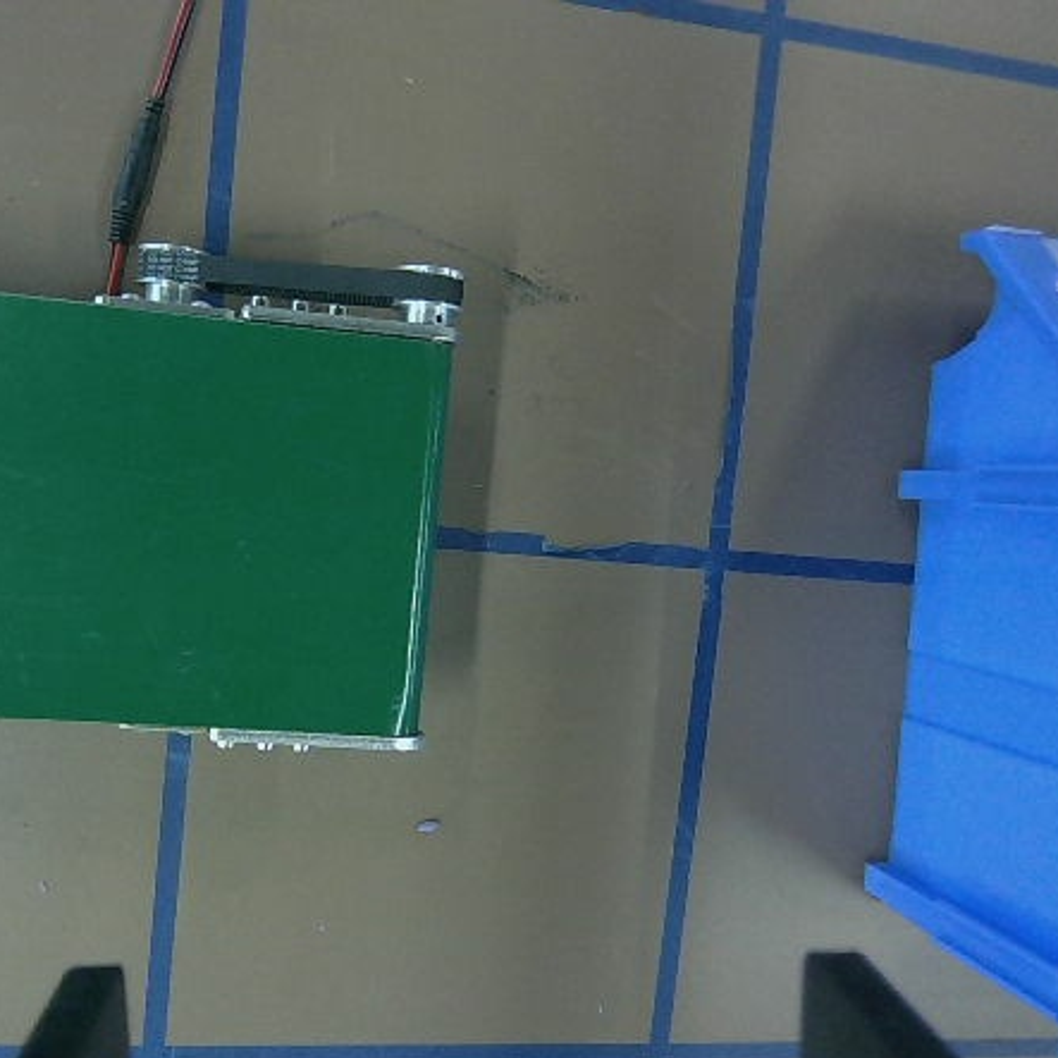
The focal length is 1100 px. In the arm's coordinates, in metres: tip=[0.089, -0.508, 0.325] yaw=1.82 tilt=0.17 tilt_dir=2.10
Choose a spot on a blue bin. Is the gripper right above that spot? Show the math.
Blue bin: pixel (1006, 858)
Spot straight below the gripper: (298, 702)
Gap right in the picture ≈ 0.293 m
Gap up in the picture ≈ -0.078 m
Picture right, in the arm's axes = (cos(yaw), sin(yaw)) = (cos(1.82), sin(1.82)) = (-0.247, 0.969)
Picture up, in the arm's axes = (-sin(yaw), cos(yaw)) = (-0.969, -0.247)
Move = gap right × picture right + gap up × picture up = 0.293 × (-0.247, 0.969) + (-0.078) × (-0.969, -0.247) = (0.003, 0.303) m
New position = tip + move = (0.089, -0.508) + (0.003, 0.303) = (0.092, -0.205) m
Distance to move = √(0.003² + 0.303²) = 0.303 m
Lined up (within 0.02 m)? 0.303 ≥ 0.02, so no
